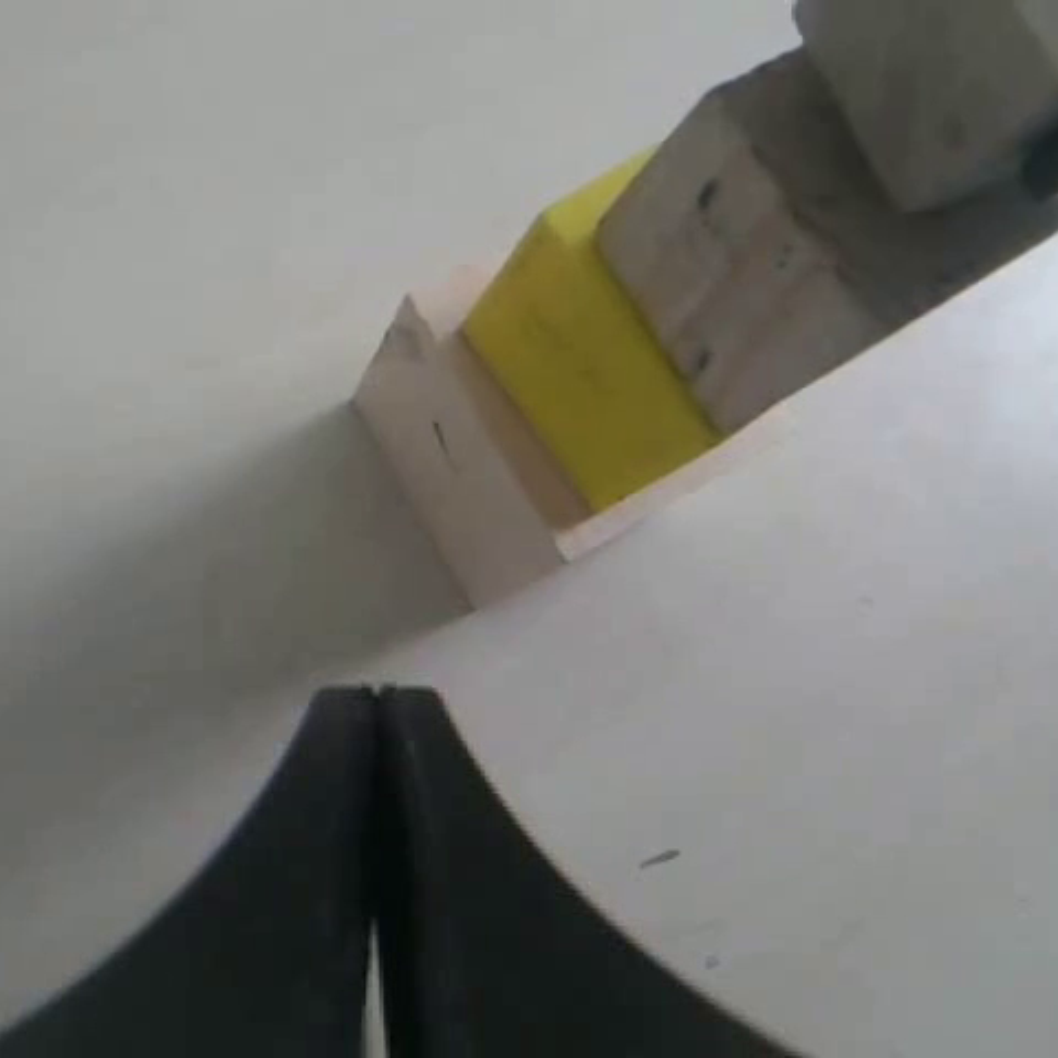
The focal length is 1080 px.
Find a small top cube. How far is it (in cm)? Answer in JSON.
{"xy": [948, 89], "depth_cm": 15.4}
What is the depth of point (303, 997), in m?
0.063
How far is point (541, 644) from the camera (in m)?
0.343
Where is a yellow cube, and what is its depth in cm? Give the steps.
Pixel: (558, 329)
Edges: (540, 218), (683, 461)
Size in the image = √((683 − 540)² + (461 − 218)²) = 282 px
Physical size ≈ 5.9 cm
Depth = focal length × physical size ÷ size in the image = 1080 × 5.9 ÷ 282 = 22.6 cm
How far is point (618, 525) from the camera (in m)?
0.272
